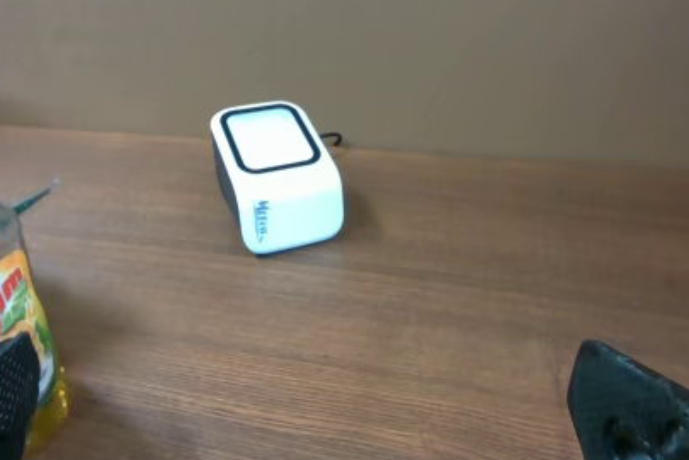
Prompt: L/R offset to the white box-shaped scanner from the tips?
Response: 2.3 cm left

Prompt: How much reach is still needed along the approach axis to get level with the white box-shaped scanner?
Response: 33.0 cm

